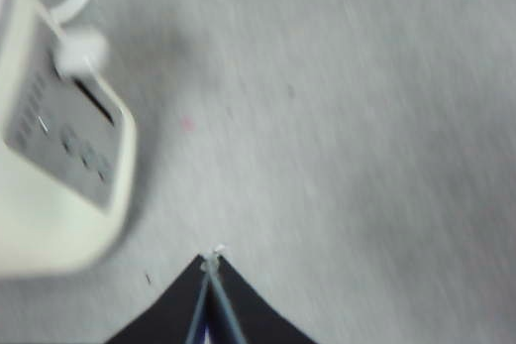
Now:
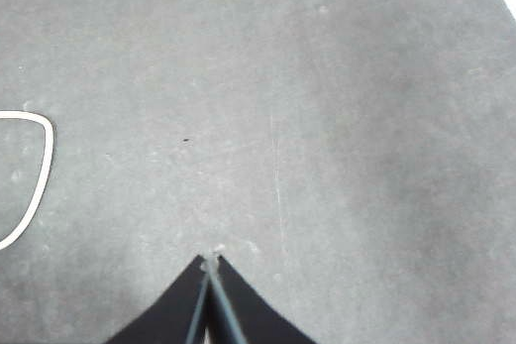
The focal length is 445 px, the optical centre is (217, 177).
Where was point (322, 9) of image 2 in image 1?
out of view
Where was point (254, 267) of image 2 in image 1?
out of view
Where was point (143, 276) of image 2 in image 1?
[191, 17]
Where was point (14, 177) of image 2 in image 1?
out of view
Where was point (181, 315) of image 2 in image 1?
on the gripper
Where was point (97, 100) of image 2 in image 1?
out of view
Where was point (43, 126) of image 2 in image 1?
out of view
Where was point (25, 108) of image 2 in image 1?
out of view
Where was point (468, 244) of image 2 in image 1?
out of view
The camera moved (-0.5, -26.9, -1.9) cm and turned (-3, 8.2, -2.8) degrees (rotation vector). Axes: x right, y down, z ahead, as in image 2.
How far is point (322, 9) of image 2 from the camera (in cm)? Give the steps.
Match in image 1: out of view, so can't triangulate
Estimated depth ≈ 51.1 cm
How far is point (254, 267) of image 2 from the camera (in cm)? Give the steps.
Match in image 1: out of view, so can't triangulate
Estimated depth ≈ 41.6 cm
